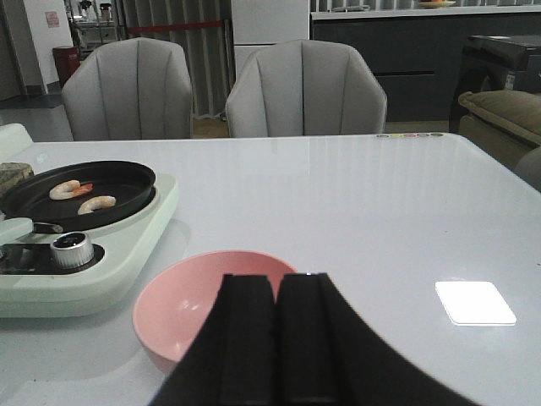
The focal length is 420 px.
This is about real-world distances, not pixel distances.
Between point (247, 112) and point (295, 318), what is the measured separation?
4.067ft

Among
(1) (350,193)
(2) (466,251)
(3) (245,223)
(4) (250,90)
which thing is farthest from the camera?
(4) (250,90)

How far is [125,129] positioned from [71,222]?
1.36 m

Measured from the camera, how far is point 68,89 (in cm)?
156.0

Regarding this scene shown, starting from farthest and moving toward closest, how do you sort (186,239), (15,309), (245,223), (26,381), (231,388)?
(245,223)
(186,239)
(15,309)
(26,381)
(231,388)

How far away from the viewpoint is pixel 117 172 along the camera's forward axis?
565 millimetres

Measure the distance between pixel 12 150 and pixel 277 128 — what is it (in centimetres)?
76.3

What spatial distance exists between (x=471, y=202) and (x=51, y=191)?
57.0 centimetres

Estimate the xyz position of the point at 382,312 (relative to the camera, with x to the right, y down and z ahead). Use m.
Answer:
(0.108, 0.113, 0.395)

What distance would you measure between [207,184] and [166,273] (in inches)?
13.57

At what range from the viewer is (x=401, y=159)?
2.559ft

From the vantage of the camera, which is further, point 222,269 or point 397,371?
point 222,269

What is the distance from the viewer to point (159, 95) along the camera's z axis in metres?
1.62

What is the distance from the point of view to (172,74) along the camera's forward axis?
1558 mm

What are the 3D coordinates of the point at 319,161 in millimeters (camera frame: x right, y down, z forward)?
(98, -61, 788)

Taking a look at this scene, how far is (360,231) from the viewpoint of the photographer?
0.54 m

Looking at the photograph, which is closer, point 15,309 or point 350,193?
point 15,309

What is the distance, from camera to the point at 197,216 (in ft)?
1.93

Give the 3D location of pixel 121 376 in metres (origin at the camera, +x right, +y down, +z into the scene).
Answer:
(-0.118, 0.148, 0.337)

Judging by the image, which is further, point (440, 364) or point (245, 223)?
point (245, 223)

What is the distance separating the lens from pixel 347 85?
1.31m

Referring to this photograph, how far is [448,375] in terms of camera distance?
32.9 centimetres

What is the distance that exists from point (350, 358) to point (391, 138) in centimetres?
87.6
